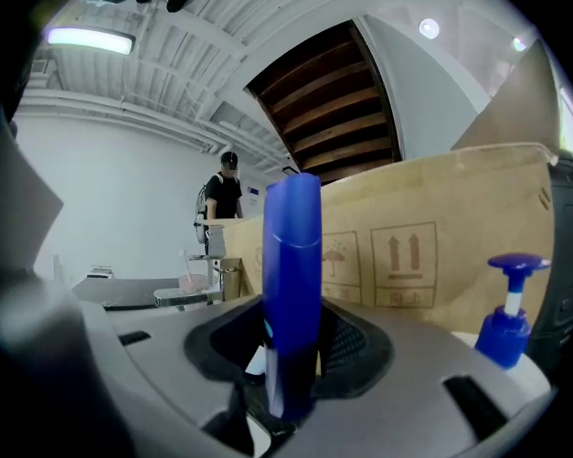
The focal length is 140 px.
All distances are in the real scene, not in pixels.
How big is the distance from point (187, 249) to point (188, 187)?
39.99 inches

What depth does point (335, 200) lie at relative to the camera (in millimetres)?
119

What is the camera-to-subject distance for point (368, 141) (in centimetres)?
132.5

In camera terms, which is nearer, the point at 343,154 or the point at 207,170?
the point at 343,154

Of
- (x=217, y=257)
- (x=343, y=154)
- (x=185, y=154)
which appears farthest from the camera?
(x=185, y=154)

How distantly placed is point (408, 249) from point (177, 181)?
8.824 ft

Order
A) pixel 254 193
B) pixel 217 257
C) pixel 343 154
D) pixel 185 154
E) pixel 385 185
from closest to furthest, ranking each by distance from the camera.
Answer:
pixel 385 185 < pixel 217 257 < pixel 343 154 < pixel 185 154 < pixel 254 193

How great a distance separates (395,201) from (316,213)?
0.233 feet

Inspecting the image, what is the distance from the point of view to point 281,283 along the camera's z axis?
0.062m

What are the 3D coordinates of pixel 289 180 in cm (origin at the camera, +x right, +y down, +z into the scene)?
(0.1, -2.3, 6.3)

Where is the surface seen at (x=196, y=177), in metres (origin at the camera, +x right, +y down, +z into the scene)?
(-1.551, -0.882, 2.072)

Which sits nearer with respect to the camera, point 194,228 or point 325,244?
point 325,244

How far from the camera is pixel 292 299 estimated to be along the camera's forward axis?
2.43 inches

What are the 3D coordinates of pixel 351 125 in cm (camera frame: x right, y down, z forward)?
(71.9, -115.0, 123.6)

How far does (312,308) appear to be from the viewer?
64 mm

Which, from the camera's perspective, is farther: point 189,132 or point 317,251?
point 189,132

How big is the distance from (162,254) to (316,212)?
8.364ft

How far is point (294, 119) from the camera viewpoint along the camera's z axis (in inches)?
57.45

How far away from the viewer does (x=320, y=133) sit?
58.64 inches

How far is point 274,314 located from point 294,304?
1.3 centimetres

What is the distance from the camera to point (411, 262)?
0.079 metres

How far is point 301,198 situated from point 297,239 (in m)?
0.018

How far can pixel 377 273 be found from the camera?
3.82 inches
